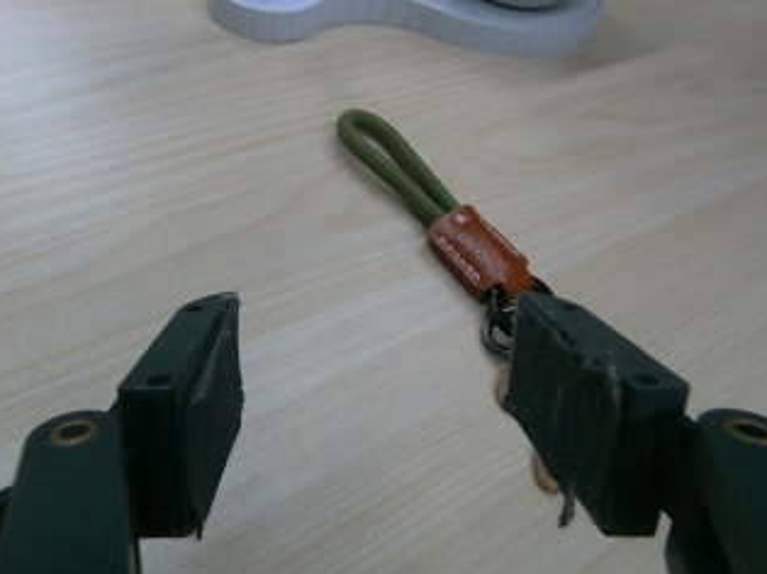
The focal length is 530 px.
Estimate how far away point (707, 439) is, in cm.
6.3
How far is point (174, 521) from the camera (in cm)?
7.1
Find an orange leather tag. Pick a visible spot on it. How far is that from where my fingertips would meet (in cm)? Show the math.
Where the fingertips would meet: at (378, 327), depth ≈ 11.4 cm
Orange leather tag: at (485, 261), depth ≈ 18.7 cm
Ahead = object depth − fingertip depth = 18.7 − 11.4 = 7.3 cm
Right of the fingertips ≈ 4.4 cm
Down from the fingertips ≈ -1.8 cm
Total distance = √(ahead² + right² + down²) = √(7.3² + 4.4² + (-1.8)²) = 8.7 cm
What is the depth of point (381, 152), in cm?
22.6
